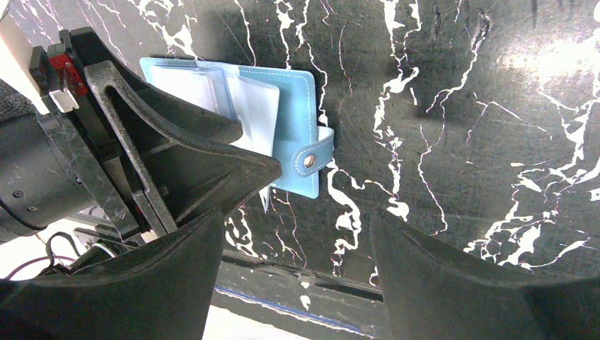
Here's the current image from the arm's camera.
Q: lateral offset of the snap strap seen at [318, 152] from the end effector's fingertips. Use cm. right by 1.6
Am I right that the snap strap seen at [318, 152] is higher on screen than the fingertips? yes
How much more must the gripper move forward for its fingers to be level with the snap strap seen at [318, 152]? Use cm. 6.8
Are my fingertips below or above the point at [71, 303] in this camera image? above
